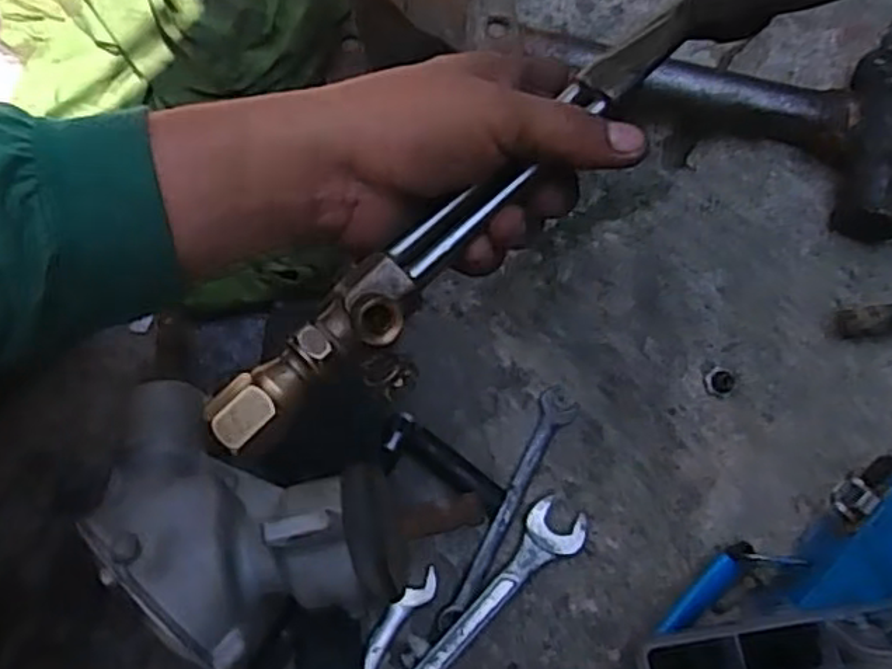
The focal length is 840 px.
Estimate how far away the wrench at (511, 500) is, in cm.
50.3
